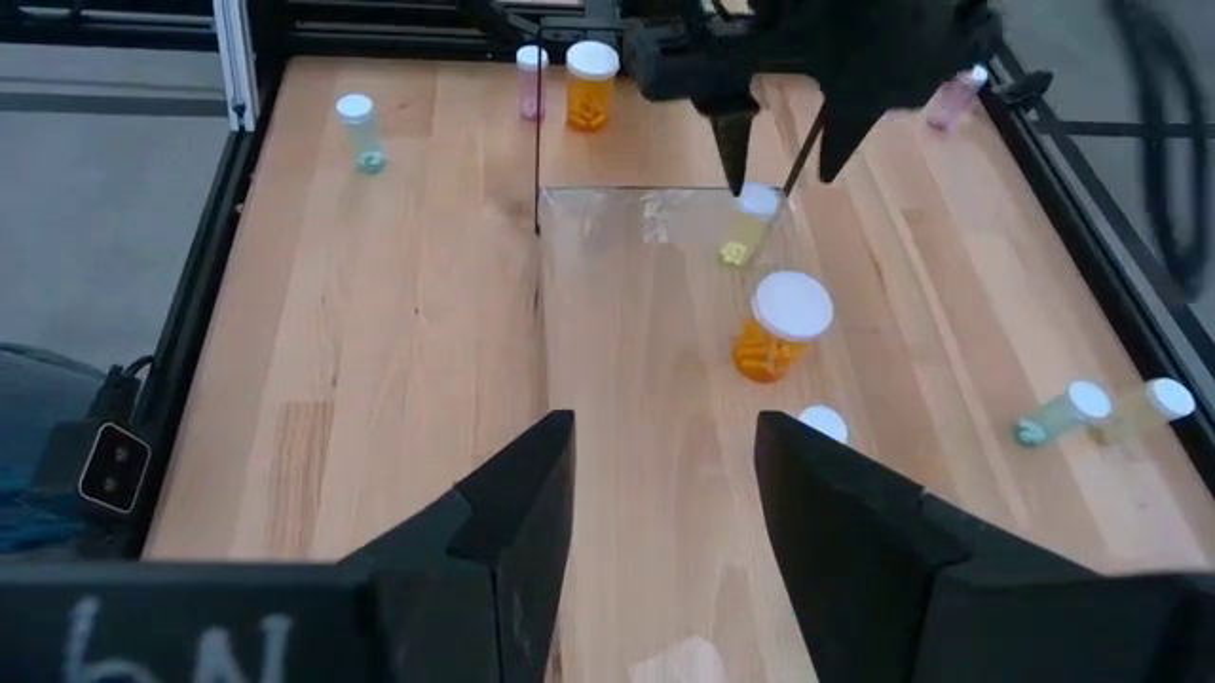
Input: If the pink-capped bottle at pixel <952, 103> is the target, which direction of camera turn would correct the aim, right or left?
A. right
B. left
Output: A
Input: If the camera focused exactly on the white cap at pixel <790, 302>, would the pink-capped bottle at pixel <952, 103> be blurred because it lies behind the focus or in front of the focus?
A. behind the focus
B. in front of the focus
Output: A
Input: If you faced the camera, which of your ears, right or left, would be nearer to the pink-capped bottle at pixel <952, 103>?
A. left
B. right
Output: A
